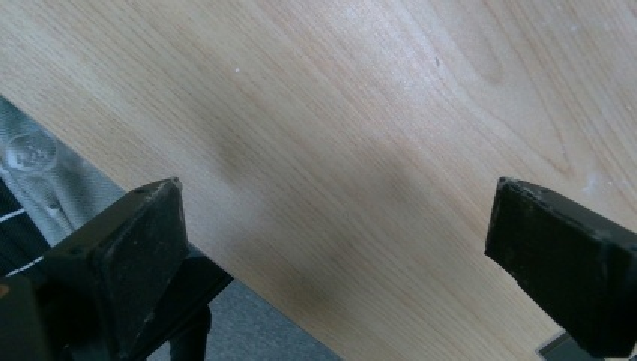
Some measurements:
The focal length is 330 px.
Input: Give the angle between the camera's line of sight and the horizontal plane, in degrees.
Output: 75 deg
